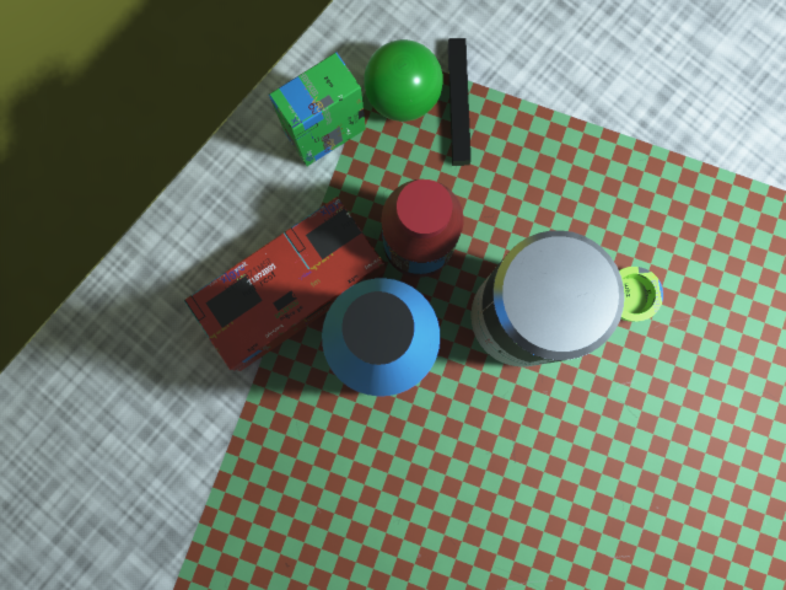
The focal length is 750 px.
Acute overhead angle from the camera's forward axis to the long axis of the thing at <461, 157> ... 0 deg
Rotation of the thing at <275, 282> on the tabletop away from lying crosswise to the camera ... 35 deg
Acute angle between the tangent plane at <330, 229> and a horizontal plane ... 0 deg
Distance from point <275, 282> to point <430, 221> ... 11.5 cm
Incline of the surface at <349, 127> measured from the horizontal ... 90 deg
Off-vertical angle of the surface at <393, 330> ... 90 deg
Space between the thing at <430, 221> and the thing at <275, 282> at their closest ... 0.6 cm
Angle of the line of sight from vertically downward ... 7 deg
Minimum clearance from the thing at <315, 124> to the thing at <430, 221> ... 6.1 cm
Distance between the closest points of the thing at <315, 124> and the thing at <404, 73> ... 0.9 cm
